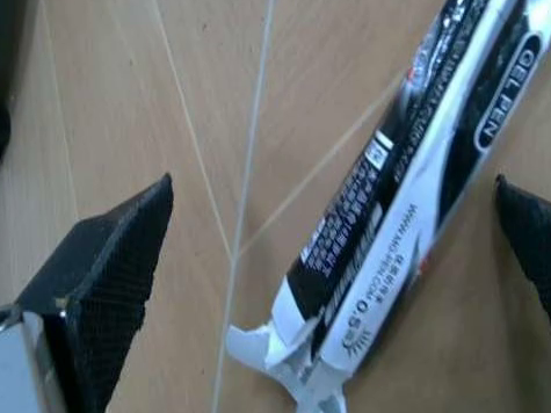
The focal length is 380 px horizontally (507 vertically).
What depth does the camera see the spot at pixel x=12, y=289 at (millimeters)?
409
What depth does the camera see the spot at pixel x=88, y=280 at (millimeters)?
78
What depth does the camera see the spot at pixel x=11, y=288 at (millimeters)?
412
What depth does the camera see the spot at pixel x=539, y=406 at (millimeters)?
119
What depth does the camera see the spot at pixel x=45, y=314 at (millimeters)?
71
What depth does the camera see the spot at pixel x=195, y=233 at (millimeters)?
229
